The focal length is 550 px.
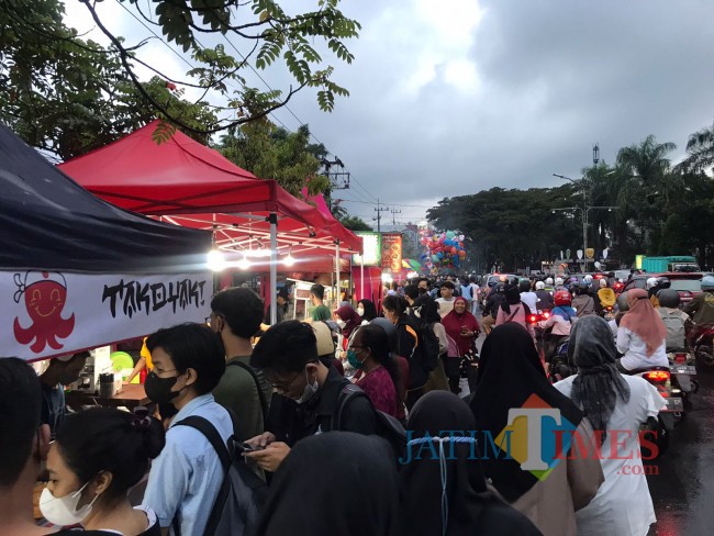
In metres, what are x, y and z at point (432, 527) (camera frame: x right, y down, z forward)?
(0.23, 0.79, 1.68)

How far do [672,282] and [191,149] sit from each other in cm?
1351

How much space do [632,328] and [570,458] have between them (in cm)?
397

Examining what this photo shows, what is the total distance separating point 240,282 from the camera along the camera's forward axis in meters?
16.0

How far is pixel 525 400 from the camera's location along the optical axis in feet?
8.89

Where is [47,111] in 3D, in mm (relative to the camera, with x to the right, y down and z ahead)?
(-3958, -2003, 7020)

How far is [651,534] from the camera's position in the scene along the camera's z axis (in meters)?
4.25

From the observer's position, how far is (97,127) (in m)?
7.68

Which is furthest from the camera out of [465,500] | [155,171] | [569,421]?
[155,171]

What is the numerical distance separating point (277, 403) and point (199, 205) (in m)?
3.11

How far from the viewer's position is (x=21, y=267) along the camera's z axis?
97.3 inches

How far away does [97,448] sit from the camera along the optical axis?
174 centimetres

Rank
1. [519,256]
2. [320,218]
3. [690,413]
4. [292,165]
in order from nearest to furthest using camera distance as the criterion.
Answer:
[320,218], [690,413], [292,165], [519,256]

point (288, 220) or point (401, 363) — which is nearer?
point (401, 363)

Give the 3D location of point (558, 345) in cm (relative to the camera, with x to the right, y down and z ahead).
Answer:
(297, 114, 809)

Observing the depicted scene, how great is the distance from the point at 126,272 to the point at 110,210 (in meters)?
0.39

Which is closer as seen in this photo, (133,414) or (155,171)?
(133,414)

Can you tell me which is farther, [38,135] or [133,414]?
[38,135]

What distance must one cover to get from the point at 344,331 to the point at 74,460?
547 centimetres

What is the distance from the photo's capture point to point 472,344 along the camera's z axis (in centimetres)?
824

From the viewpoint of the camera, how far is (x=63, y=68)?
6566 mm

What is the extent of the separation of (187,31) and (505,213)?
6117cm

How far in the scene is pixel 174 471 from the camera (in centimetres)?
205
